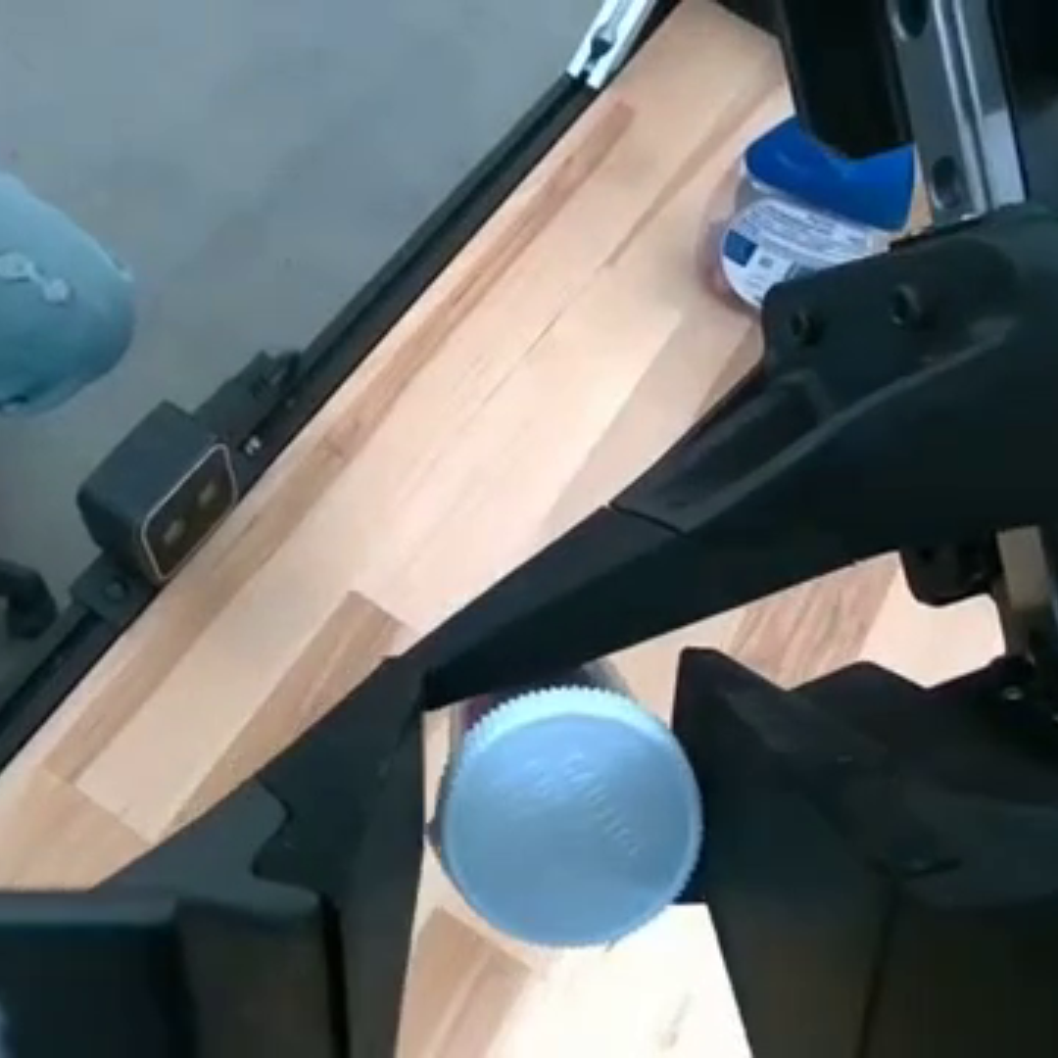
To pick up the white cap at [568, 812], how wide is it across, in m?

0.027m.

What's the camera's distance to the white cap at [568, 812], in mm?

98mm.

